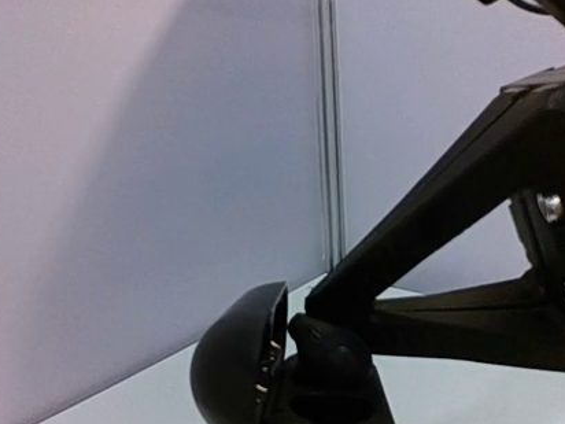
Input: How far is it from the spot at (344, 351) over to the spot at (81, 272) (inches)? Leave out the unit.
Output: 19.9
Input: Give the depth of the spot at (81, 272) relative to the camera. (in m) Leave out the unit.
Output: 0.531
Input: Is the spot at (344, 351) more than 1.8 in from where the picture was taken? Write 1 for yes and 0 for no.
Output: 1
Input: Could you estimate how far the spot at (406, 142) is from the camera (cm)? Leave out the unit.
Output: 79.7
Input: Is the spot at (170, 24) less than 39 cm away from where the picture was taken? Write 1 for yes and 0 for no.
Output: 0
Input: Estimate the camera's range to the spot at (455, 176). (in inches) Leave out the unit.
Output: 3.5
